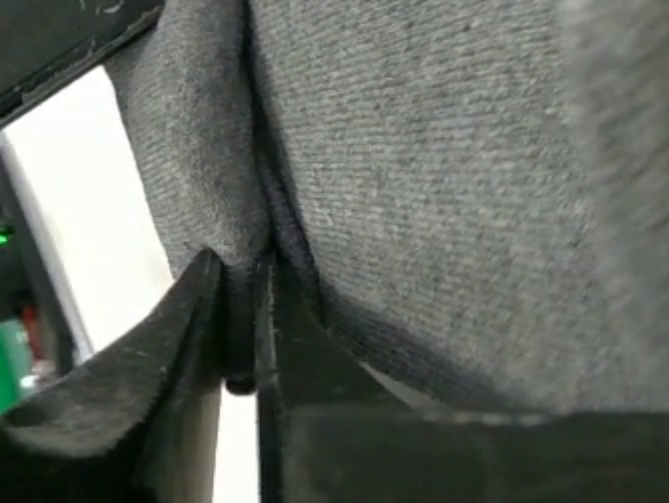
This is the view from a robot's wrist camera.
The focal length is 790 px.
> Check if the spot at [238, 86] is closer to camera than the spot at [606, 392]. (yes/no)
no
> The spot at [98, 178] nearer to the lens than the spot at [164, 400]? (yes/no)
no
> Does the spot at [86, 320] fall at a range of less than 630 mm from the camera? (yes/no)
yes
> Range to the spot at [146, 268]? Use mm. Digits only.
253
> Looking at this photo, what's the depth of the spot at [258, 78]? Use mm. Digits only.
137
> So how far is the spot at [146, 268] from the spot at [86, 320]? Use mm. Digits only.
131
